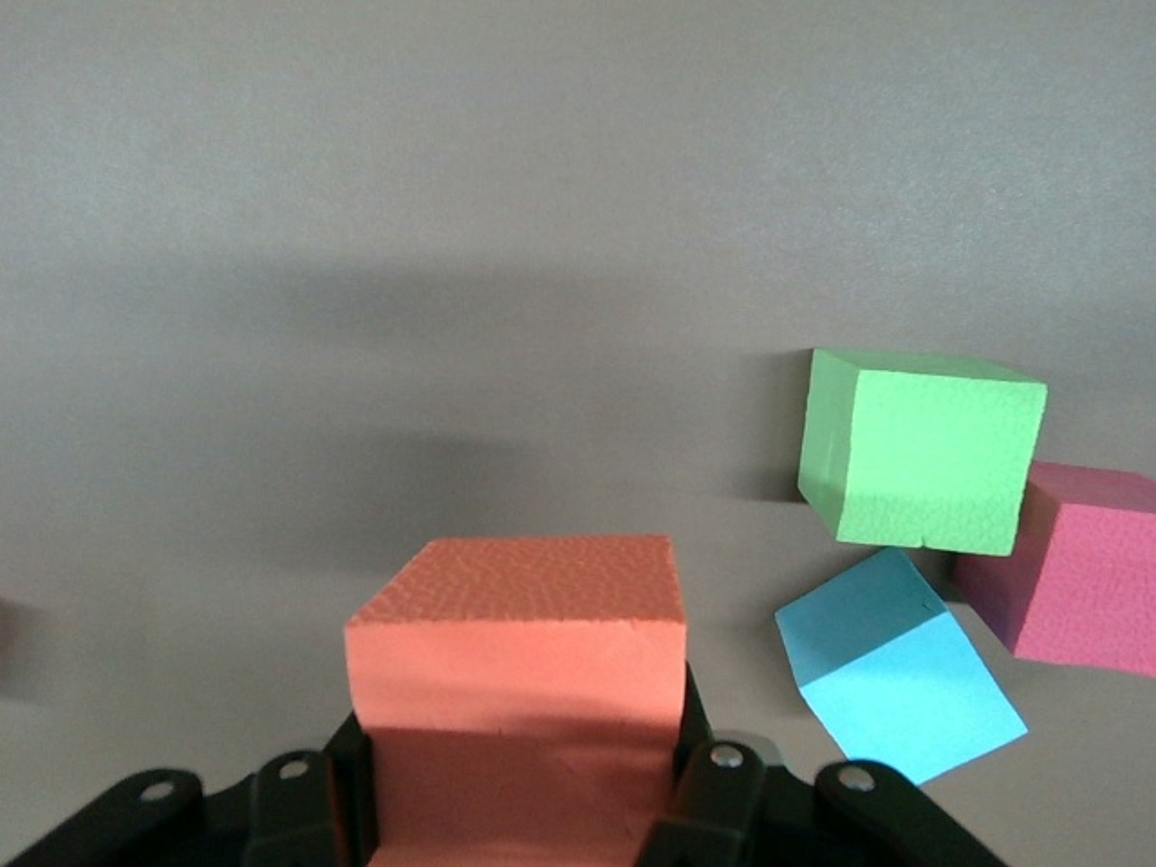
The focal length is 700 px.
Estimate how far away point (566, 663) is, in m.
0.12
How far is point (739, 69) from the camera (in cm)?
25.8
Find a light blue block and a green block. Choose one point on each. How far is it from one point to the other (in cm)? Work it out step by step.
Light blue block: at (896, 665), depth ≈ 25.2 cm
Green block: at (923, 448), depth ≈ 22.9 cm
Offset in the image plane ≈ 7.9 cm
Depth offset = 25.2 - 22.9 = 2.3 cm
Total distance = √(offset in the image plane² + depth offset²) = √(7.9² + 2.3²) = 8.2 cm
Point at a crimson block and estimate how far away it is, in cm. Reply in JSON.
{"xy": [1081, 568], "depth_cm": 23.2}
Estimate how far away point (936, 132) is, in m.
0.26
